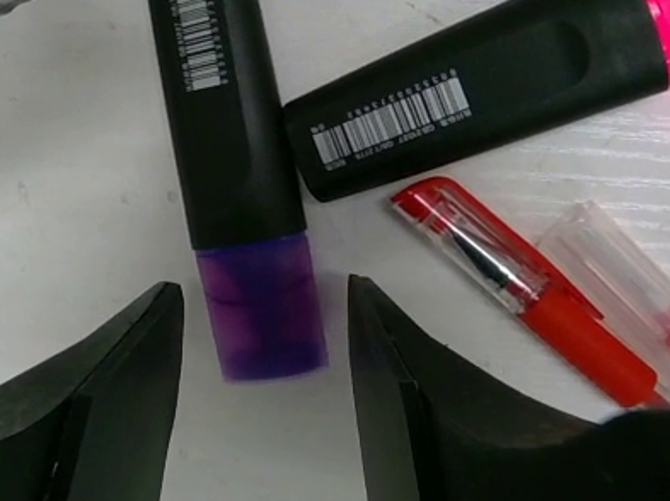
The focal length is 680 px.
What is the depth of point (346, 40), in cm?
14.8
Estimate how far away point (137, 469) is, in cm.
9.8
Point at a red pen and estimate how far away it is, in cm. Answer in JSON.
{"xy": [510, 270], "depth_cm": 14.1}
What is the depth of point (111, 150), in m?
0.168
